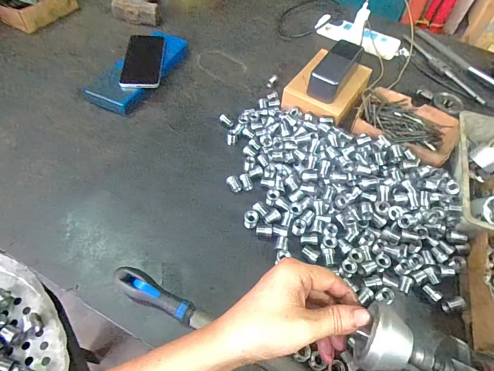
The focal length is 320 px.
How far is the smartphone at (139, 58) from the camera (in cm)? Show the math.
Edges: (142, 35), (142, 88)
True size parallel to the image plane ≈ 11.1 cm
Size in pixels = 88 - 35 = 53 px
Depth = focal length * true size / size in pixels = 320 * 11.1 / 53 = 67.0 cm
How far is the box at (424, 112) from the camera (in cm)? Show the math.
Edges: (356, 117), (449, 158)
True size parallel to the image plane ≈ 18.9 cm
Size in pixels = sqrt((449 - 356)^2 + (158 - 117)^2) = 102 px
Depth = focal length * true size / size in pixels = 320 * 18.9 / 102 = 59.3 cm
